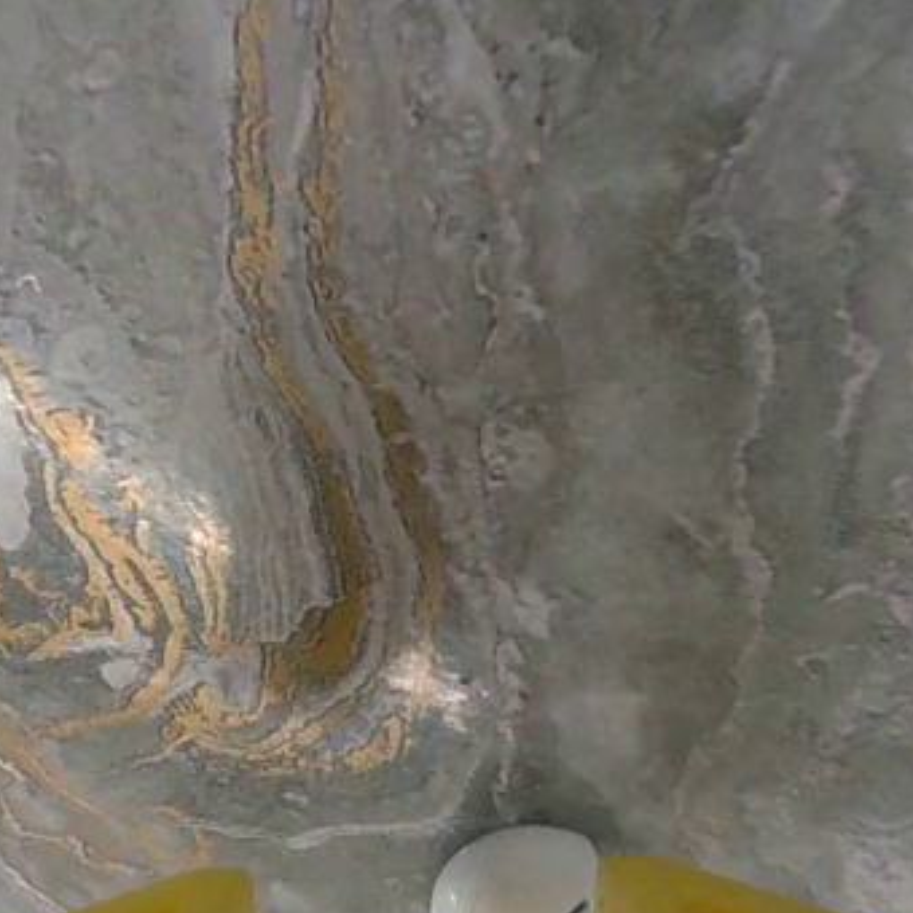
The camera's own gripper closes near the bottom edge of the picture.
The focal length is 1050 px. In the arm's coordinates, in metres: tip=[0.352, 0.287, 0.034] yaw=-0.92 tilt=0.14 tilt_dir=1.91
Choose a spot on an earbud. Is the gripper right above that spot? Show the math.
Earbud: at (514, 895)
Spot straight below the gripper: (447, 789)
Gap right in the picture ≈ 0.007 m
Gap up in the picture ≈ -0.008 m
Picture right, in the arm's axes = (cos(yaw), sin(yaw)) = (cos(-0.92), sin(-0.92)) = (0.606, -0.796)
Picture up, in the arm's axes = (-sin(yaw), cos(yaw)) = (0.796, 0.606)
Move = gap right * picture right + gap up * picture up = 0.007 * (0.606, -0.796) + (-0.008) * (0.796, 0.606) = (-0.002, -0.010) m
Target = tip + move = (0.352, 0.287) + (-0.002, -0.010) = (0.350, 0.277) m
Length of the move = sqrt((-0.002)^2 + (-0.010)^2) = 0.010 m
Lined up (within 0.02 m)? 0.010 < 0.02, so yes
